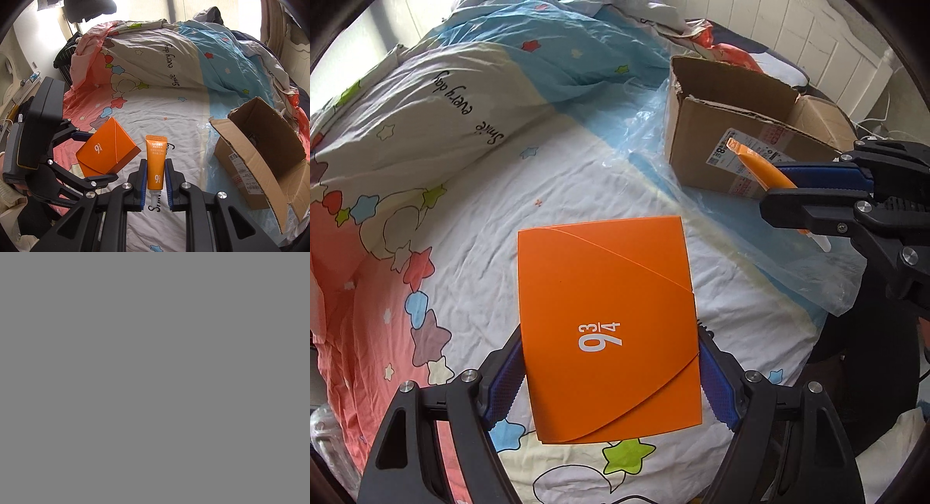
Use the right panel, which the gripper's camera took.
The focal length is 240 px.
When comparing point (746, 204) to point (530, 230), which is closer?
point (530, 230)

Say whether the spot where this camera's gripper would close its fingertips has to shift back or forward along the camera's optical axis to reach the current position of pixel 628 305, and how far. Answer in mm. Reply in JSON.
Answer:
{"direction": "back", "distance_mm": 34}

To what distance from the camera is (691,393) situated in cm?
8.9

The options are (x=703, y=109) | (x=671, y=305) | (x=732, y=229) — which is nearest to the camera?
(x=671, y=305)

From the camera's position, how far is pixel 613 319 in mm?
95

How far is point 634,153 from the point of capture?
362mm

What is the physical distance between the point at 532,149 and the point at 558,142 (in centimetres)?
4.9

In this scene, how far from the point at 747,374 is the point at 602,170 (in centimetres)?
34.8

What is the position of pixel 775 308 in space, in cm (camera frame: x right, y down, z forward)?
(22.8, 6.0, 26.9)

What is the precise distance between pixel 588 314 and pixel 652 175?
30.3cm

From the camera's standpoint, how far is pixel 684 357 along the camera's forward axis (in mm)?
93

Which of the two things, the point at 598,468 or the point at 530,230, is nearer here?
the point at 530,230

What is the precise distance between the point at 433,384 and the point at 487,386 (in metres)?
0.314

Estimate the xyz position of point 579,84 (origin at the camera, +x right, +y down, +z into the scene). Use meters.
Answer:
(-0.065, -0.381, 0.393)

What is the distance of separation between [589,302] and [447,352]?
297 millimetres

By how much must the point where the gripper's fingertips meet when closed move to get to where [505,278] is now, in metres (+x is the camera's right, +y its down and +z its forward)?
(-0.141, -0.018, 0.169)

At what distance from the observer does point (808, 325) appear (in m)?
0.258

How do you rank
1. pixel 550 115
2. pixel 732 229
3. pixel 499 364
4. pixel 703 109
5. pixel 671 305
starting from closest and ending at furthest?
pixel 499 364
pixel 671 305
pixel 703 109
pixel 732 229
pixel 550 115

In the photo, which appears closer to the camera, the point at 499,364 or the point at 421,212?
the point at 499,364

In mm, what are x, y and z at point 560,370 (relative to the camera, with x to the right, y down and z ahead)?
(-21, 43, 91)

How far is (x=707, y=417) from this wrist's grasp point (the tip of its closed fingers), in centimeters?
21.4

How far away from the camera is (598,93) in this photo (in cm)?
42.5

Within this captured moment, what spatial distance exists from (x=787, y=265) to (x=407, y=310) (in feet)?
1.988

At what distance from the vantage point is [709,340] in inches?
3.75

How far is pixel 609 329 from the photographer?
0.094 meters

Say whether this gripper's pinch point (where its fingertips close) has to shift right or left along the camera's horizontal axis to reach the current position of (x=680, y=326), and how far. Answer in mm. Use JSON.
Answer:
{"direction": "right", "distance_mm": 30}

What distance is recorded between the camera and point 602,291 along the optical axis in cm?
9.7
